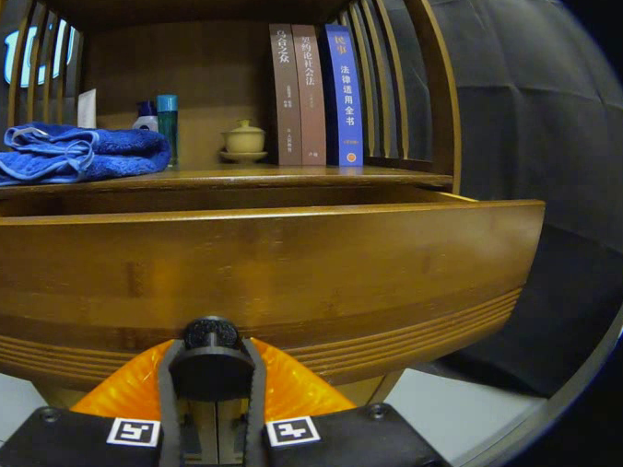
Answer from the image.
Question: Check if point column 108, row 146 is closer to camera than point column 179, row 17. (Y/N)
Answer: Y

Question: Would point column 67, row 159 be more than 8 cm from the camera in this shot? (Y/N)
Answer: Y

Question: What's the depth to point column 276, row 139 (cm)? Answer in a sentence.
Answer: The estimated depth of point column 276, row 139 from the camera is 42.8 cm.

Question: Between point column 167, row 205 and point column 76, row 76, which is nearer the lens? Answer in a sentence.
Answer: Measured from the camera, the closer of point column 76, row 76 and point column 167, row 205 is point column 167, row 205.

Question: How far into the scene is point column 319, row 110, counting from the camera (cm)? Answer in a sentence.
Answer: From the lens, point column 319, row 110 is about 42.4 cm away.

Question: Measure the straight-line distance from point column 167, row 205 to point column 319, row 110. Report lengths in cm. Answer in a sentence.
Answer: The 3D distance between point column 167, row 205 and point column 319, row 110 comes to 28.9 cm.

